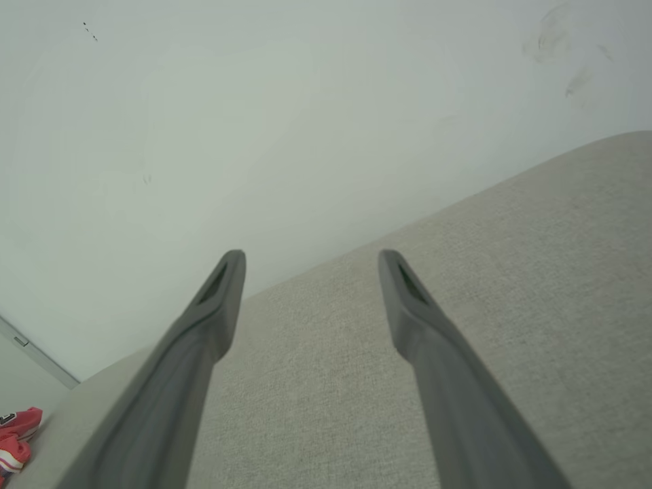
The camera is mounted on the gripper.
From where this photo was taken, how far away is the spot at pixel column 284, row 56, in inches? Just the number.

21.5

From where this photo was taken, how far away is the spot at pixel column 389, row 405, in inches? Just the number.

10.0

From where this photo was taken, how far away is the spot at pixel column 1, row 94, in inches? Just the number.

23.0

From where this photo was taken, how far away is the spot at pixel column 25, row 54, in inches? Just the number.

21.7

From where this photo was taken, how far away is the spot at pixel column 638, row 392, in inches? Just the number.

7.4

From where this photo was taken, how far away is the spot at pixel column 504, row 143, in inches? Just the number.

23.4

